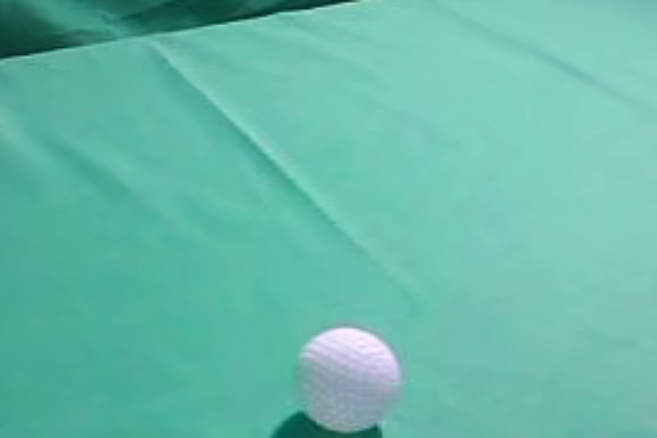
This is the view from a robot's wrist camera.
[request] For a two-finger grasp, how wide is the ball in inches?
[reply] 1.5 inches
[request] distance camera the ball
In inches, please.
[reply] 17.6 inches
